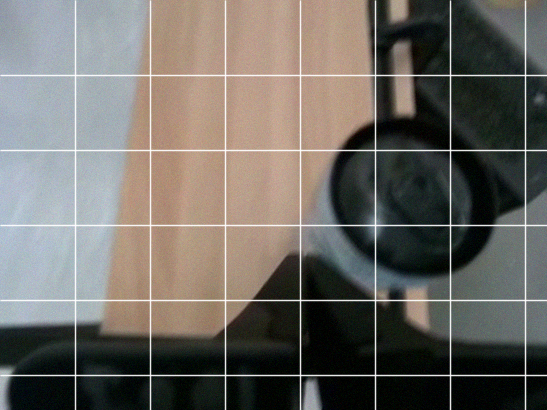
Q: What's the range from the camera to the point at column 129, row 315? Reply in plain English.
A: Maybe 9.6 inches.
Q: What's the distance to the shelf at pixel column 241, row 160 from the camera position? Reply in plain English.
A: Its depth is about 11.2 inches.
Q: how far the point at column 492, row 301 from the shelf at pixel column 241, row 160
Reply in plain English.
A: Just about 45.2 inches.
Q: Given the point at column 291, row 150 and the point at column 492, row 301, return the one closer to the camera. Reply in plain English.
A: I'd say the point at column 291, row 150.
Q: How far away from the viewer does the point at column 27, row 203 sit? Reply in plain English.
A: 12.2 inches.
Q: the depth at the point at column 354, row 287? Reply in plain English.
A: Approximately 3.2 inches.
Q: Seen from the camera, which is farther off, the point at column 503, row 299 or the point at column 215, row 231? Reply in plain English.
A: My answer is the point at column 503, row 299.
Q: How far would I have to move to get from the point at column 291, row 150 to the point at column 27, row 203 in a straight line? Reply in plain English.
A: That's roughly 9.0 inches.
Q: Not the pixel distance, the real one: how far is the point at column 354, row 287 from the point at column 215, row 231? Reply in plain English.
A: My estimate is 7.7 inches.
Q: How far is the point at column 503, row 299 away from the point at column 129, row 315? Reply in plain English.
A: Somewhere around 48.3 inches.
